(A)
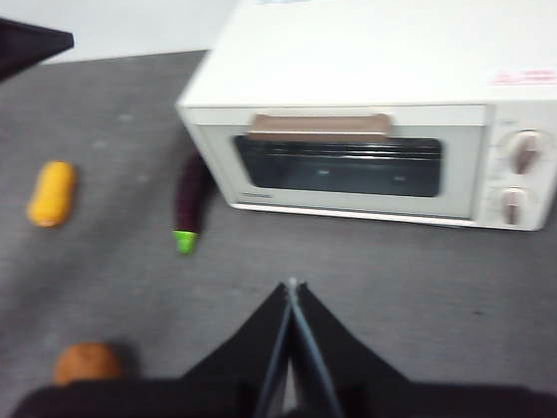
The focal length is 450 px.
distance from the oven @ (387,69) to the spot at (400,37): 2.0 in
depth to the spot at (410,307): 18.9 in
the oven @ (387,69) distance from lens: 16.2 in
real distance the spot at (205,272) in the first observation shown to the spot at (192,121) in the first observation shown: 7.7 in
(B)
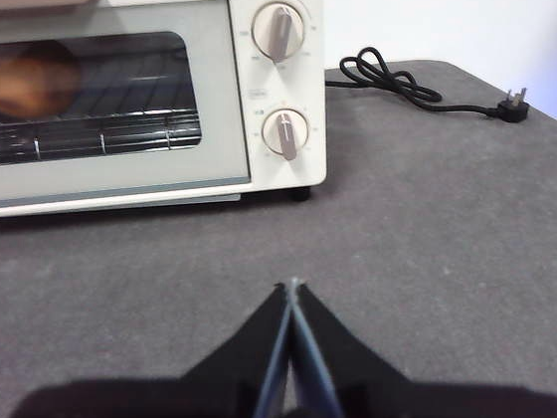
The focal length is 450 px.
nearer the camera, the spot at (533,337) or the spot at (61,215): the spot at (533,337)
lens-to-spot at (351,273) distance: 13.0 in
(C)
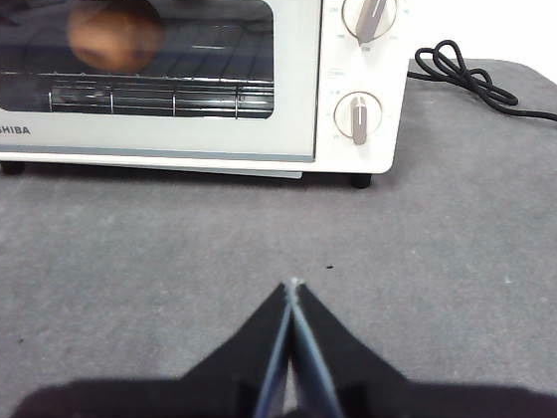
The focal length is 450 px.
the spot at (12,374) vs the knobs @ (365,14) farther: the knobs @ (365,14)
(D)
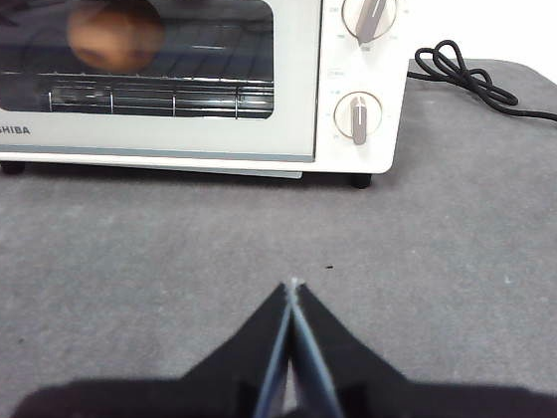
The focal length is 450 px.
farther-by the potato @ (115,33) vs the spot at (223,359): 9.6 in
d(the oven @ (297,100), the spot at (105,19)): 5.8 in
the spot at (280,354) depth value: 3.9 in
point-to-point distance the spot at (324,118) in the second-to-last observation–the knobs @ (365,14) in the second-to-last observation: 3.2 in
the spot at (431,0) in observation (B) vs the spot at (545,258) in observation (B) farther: the spot at (431,0) in observation (B)
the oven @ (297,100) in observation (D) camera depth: 13.6 in
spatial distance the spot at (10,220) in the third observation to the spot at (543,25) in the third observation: 31.1 in
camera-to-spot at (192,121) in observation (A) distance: 18.7 in
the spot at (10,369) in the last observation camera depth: 9.7 in
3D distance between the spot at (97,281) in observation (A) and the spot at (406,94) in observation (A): 17.8 in
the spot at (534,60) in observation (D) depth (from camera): 29.2 in
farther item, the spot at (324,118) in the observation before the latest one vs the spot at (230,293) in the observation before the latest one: the spot at (324,118) in the observation before the latest one
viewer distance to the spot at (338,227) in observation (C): 14.1 in
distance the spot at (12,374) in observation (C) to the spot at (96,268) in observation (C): 3.4 in
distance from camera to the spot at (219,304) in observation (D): 11.4 in
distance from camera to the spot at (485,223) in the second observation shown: 14.7 in
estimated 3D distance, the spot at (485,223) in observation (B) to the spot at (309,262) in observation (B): 6.2 in
